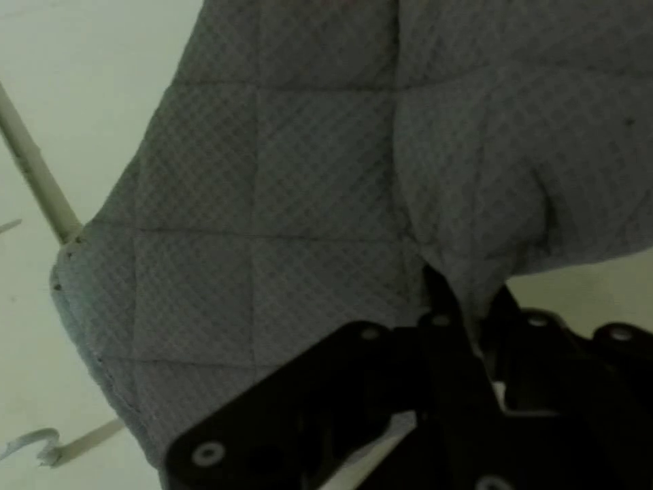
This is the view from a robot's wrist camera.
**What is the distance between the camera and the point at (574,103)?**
0.116 meters, roughly.

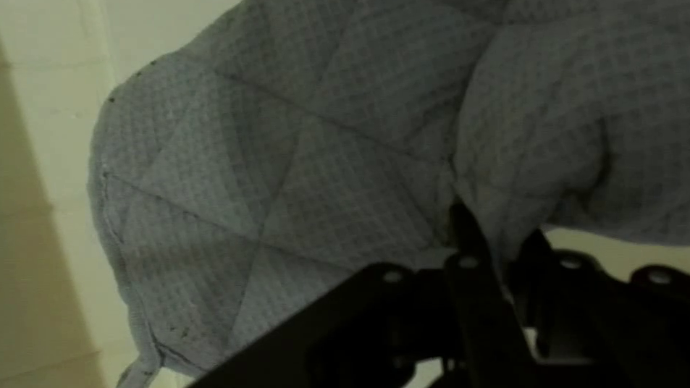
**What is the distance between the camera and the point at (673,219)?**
0.123 meters, roughly.

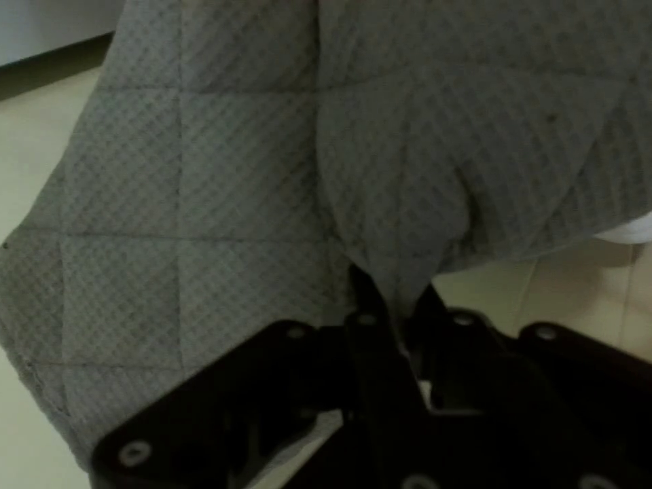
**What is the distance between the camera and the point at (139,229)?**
0.167 meters, roughly.

